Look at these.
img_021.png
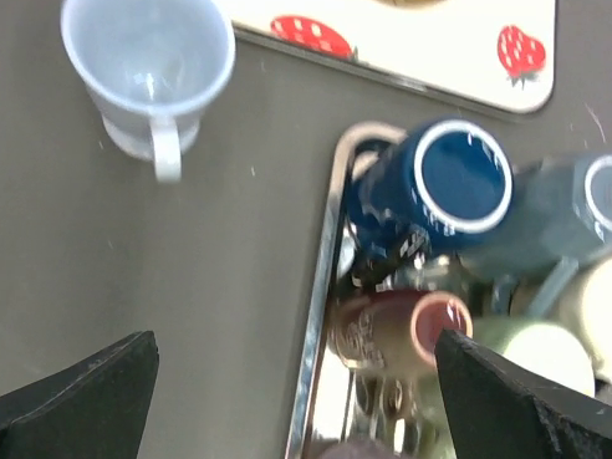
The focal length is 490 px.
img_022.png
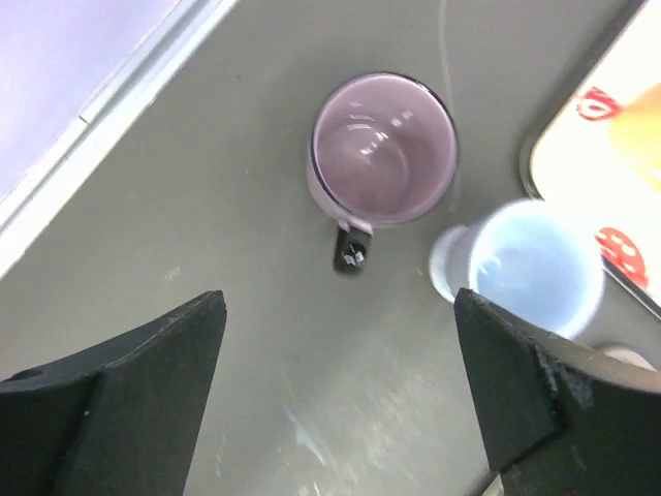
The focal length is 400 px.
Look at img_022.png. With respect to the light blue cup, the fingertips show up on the left side of the frame.
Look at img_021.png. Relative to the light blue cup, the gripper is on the right.
